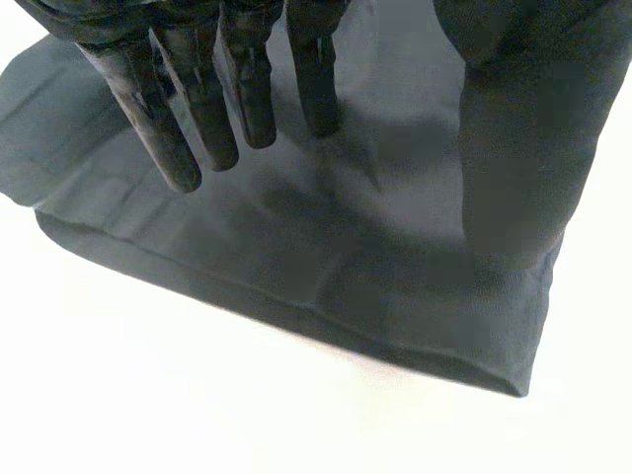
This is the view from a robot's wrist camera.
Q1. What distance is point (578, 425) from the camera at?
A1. roughly 0.194 m

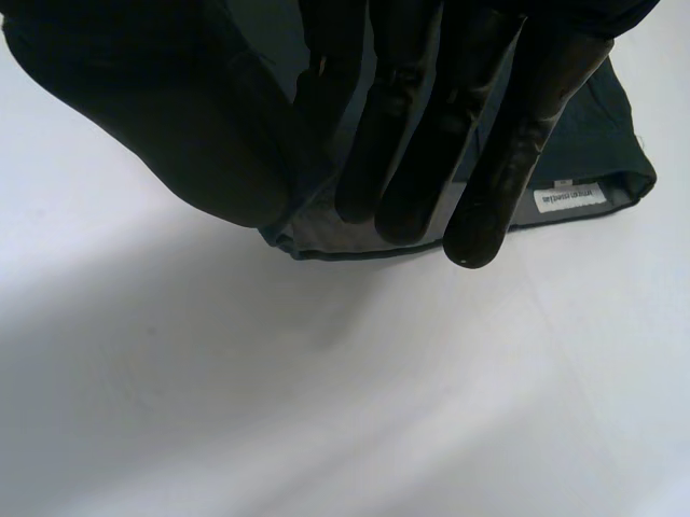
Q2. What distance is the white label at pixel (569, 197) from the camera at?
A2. roughly 0.318 m

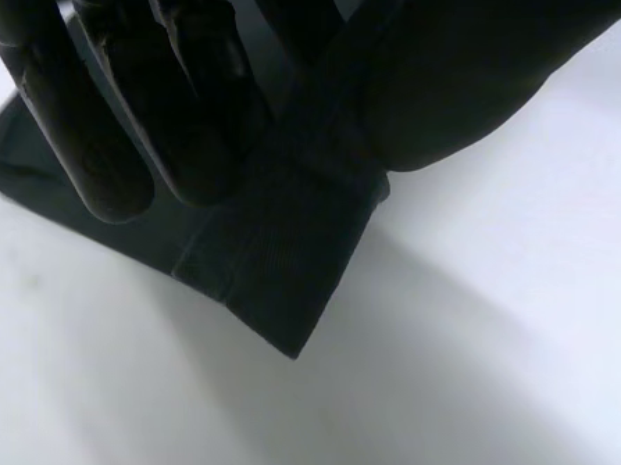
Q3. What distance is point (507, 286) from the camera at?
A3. roughly 0.175 m

